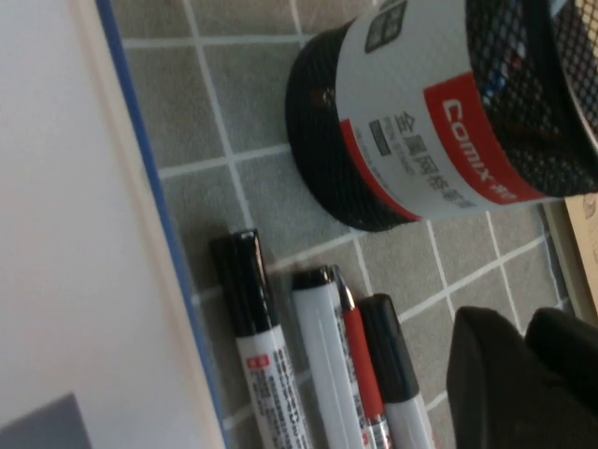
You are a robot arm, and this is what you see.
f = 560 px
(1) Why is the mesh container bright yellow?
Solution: It isn't yellow; it's black.
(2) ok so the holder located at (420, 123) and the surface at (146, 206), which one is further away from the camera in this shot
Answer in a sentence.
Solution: My answer is the holder located at (420, 123).
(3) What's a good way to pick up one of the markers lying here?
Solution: Grip it gently around the middle of its barrel, rather than by the cap, so the cap doesn't come off.
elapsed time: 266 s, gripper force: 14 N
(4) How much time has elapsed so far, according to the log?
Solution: 266 s
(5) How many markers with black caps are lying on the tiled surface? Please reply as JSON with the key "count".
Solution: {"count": 3}
